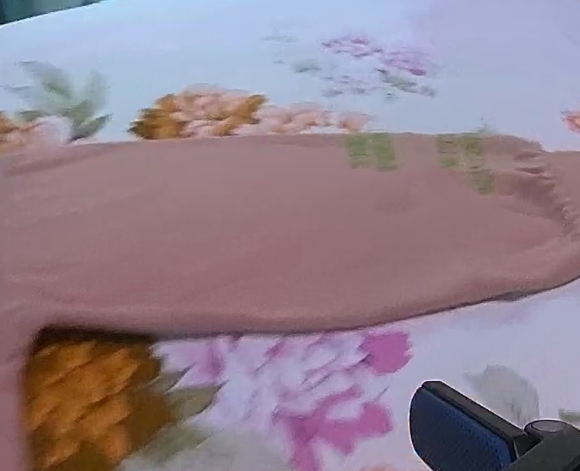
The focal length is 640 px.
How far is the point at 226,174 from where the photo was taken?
40.8 centimetres

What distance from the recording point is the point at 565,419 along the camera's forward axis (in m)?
0.266

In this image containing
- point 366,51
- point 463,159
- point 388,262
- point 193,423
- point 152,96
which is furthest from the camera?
point 366,51

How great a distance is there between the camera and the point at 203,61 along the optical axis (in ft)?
1.750

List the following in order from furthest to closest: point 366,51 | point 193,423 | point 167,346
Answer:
point 366,51, point 167,346, point 193,423

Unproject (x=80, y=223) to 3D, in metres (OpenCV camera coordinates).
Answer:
(-0.123, -0.007, 0.365)

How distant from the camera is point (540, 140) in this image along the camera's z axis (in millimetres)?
437

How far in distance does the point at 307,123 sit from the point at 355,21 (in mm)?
192

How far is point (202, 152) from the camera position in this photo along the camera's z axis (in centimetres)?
42.9

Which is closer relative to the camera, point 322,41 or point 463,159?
point 463,159

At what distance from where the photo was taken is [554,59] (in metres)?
0.541

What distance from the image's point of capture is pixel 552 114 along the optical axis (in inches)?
18.38

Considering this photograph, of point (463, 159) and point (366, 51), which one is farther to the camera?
point (366, 51)

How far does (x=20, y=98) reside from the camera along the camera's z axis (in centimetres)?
48.7

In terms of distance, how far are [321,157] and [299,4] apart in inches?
10.78

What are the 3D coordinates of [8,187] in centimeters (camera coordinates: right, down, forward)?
(-18.5, -3.2, 39.5)

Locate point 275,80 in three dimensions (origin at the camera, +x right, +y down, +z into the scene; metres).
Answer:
(-0.010, -0.126, 0.510)

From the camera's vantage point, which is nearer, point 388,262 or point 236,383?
point 236,383

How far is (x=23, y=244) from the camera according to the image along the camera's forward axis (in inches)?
13.72

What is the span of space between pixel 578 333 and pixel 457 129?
197mm

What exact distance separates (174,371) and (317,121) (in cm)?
24.0

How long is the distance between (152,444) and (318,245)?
0.483 feet

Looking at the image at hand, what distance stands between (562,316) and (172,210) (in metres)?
0.230
